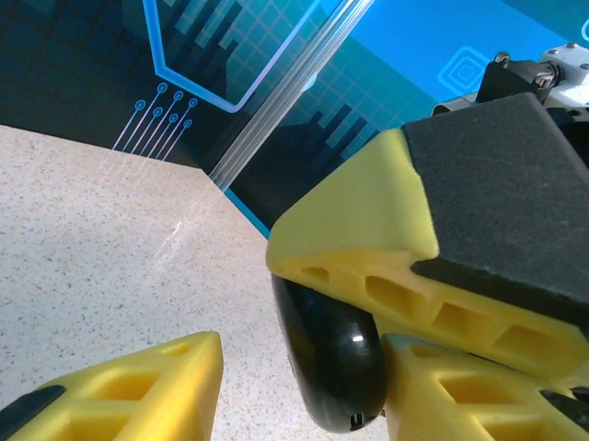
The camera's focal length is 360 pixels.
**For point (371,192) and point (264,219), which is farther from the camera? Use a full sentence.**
In this photo, of point (371,192) and point (264,219), the more distant one is point (264,219).

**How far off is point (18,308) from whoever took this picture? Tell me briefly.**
Judging by eye, point (18,308) is 264 mm from the camera.

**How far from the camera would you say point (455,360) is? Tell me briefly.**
The range from the camera to point (455,360) is 71 mm.

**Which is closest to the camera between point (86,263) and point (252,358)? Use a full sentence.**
Point (86,263) and point (252,358) differ in depth, and the closer of them is point (86,263).

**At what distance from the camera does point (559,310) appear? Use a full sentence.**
The distance from the camera to point (559,310) comes out to 51 mm.

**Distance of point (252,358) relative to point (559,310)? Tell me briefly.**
The distance separating point (559,310) and point (252,358) is roughly 385 mm.

